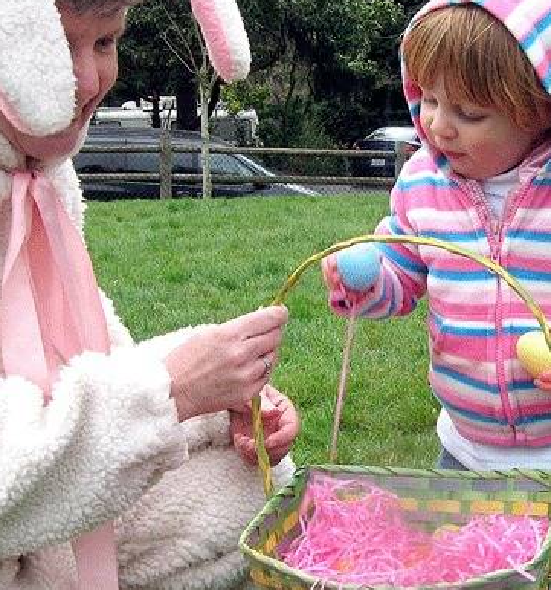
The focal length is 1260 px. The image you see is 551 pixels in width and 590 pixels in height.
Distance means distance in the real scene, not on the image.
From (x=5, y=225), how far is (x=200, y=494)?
59 cm

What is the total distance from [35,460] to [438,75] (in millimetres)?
937

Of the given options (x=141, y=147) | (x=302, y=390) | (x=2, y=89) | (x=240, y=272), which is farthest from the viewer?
(x=141, y=147)

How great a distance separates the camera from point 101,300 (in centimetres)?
225

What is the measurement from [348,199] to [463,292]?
10.1 meters

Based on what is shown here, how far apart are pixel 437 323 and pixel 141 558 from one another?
0.67 meters

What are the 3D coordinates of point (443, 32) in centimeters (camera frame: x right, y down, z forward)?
(28, -43, 210)

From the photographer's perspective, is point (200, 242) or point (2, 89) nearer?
point (2, 89)

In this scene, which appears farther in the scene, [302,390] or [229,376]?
[302,390]

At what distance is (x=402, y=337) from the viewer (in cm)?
550

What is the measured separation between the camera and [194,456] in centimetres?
229

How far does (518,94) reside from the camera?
82.1 inches

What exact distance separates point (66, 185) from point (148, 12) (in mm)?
16893

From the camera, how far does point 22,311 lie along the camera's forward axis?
1955 mm

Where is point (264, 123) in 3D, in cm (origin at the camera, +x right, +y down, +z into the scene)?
(-19, -301, 2226)

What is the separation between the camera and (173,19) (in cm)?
1868

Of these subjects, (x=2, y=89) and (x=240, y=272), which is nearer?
(x=2, y=89)

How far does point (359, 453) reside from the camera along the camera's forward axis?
395cm

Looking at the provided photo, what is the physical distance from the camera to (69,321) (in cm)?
209

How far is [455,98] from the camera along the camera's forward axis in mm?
2134

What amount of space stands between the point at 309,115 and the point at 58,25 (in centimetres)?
2090

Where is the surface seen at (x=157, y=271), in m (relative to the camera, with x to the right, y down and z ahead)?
(-0.66, -0.13, 7.09)

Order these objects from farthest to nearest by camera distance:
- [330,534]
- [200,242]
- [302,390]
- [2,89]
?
[200,242] → [302,390] → [330,534] → [2,89]
